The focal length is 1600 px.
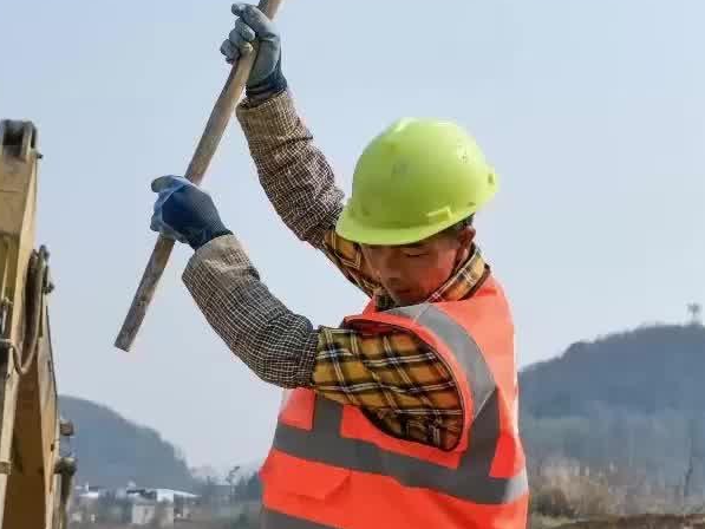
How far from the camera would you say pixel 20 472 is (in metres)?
5.92

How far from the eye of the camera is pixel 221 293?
2989 millimetres

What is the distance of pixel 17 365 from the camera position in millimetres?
5075

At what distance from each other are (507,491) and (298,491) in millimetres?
367

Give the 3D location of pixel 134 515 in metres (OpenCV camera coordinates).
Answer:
(-5.13, 5.92, 37.25)

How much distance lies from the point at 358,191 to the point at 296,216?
1.61ft

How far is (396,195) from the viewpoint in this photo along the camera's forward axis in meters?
2.91

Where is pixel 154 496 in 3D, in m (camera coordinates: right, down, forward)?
(-4.97, 5.84, 39.83)

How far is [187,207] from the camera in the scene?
10.4 ft

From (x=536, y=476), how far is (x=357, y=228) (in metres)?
35.7

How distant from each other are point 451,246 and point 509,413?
0.35 meters

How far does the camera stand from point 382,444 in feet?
9.22

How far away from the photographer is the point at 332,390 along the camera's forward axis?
2.80 meters

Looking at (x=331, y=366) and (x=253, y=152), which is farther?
(x=253, y=152)

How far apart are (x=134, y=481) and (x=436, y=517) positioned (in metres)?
76.0

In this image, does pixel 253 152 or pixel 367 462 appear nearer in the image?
pixel 367 462

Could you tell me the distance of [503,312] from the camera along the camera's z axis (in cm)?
296

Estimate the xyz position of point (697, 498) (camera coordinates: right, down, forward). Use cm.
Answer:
(983, 678, 4735)

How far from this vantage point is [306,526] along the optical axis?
2.85m

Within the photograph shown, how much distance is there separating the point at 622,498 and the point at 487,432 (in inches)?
1312
